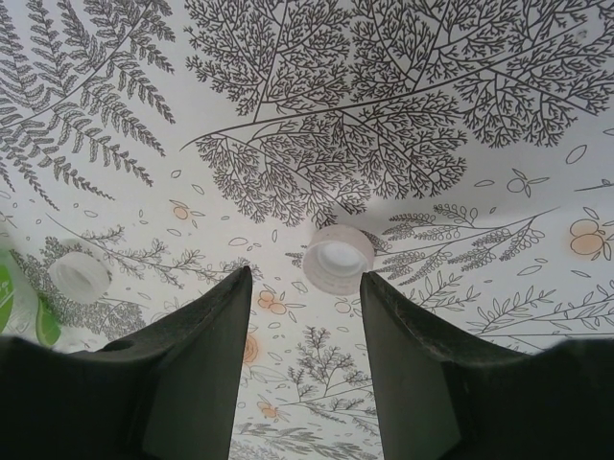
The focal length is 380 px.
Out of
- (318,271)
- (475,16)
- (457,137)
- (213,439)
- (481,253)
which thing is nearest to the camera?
(213,439)

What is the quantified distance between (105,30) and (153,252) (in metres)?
0.111

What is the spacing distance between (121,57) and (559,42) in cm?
15.6

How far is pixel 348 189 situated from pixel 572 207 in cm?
8.2

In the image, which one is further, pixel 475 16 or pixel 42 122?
pixel 42 122

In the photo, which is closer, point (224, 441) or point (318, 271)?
point (224, 441)

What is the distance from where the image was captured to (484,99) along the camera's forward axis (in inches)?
4.89

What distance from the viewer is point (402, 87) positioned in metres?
0.129

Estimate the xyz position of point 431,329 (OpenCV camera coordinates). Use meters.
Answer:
(0.028, 0.023, 0.087)

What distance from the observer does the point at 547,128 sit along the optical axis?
124 mm

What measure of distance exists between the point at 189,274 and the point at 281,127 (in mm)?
106

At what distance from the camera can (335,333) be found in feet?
0.670

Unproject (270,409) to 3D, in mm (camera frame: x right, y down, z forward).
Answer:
(-27, 128, 266)

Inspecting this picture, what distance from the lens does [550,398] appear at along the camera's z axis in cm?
3.8

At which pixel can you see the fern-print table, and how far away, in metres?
[433,115], 0.131 metres

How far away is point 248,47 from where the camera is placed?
0.445 ft

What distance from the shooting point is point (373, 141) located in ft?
0.466

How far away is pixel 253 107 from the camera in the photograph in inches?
5.81

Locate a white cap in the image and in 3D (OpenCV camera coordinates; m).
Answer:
[339,258], at (0.014, 0.014, 0.173)
